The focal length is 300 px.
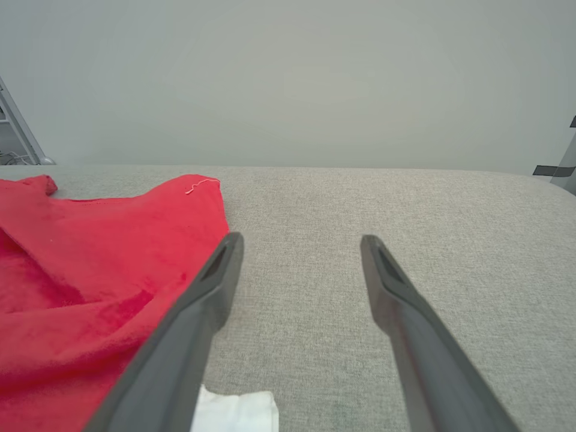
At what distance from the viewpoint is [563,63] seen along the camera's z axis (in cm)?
41.3

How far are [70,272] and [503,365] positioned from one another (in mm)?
303

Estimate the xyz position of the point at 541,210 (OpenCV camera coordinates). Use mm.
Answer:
(274, -5, 309)

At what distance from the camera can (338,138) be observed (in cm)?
56.6

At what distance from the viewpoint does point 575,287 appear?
8.72 inches

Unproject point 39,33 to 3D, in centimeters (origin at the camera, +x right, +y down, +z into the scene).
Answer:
(-49.6, -36.5, 56.4)

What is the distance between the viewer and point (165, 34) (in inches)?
20.38

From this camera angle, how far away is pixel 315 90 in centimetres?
52.2

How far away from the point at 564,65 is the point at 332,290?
1.665 ft

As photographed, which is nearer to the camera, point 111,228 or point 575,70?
point 111,228

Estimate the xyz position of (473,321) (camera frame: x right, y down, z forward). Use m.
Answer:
(0.128, 0.074, 0.200)

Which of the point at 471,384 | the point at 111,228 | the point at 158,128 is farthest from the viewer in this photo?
the point at 158,128

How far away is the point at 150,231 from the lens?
0.887 ft

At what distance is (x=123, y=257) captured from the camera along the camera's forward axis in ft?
0.802

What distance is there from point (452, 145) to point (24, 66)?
89.9 cm

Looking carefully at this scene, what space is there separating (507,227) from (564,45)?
337 millimetres

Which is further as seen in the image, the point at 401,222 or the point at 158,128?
the point at 158,128

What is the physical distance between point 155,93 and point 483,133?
62.4 centimetres

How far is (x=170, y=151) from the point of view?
2.216 ft

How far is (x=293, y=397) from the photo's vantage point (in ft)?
0.550

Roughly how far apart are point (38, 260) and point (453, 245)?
1.125 ft

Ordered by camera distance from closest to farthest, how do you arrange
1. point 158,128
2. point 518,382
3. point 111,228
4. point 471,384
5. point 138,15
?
point 471,384
point 518,382
point 111,228
point 138,15
point 158,128

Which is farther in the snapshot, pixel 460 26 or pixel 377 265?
pixel 460 26
